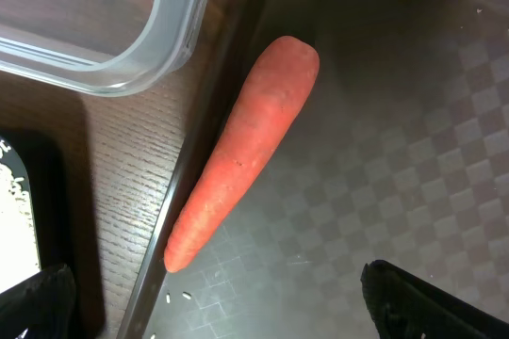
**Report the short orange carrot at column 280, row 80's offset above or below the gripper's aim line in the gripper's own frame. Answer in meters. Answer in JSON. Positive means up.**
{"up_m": 0.048}

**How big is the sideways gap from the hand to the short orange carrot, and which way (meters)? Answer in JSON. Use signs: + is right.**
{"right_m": 0.028}

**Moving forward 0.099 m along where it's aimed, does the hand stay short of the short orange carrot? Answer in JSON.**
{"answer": false}

